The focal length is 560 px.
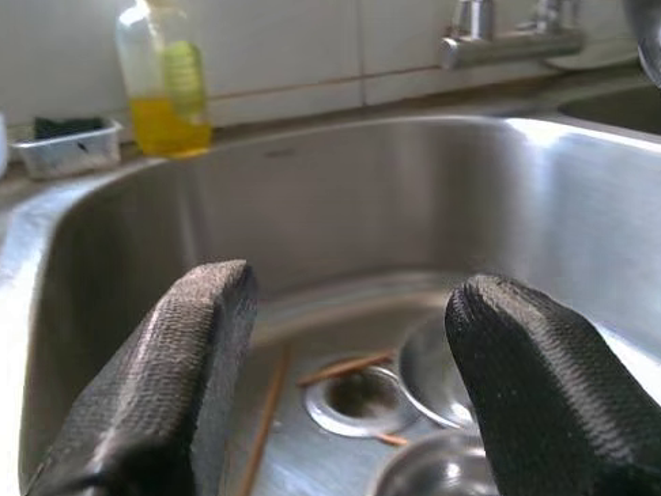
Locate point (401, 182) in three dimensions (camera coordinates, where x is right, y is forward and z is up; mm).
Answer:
(75, 584, 70)

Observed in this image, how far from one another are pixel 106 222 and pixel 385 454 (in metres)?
0.287

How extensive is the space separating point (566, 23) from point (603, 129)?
14.8cm

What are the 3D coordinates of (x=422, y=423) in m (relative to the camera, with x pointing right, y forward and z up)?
(0.075, 0.457, -0.143)

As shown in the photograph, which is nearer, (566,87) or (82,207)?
(82,207)

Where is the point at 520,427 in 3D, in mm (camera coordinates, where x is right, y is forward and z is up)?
(26, 76, -24)

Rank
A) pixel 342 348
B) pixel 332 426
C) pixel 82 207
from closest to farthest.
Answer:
pixel 82 207
pixel 332 426
pixel 342 348

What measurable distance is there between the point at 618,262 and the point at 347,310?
0.858ft

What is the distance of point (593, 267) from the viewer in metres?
0.502

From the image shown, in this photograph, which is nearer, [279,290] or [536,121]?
[536,121]

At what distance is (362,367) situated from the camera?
1.744 ft

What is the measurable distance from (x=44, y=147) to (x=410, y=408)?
0.373 m

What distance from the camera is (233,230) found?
1.776ft

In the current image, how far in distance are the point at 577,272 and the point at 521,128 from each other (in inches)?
5.74

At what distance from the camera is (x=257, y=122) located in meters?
0.586

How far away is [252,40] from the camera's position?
554 mm

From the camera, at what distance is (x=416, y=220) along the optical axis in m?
0.599

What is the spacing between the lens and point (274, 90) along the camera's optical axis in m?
0.581

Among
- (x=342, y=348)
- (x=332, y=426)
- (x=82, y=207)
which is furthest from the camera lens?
(x=342, y=348)

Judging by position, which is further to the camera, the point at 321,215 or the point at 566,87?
the point at 566,87

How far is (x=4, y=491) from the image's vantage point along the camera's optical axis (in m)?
0.156

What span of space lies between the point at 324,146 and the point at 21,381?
401 millimetres

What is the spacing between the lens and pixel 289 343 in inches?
22.00
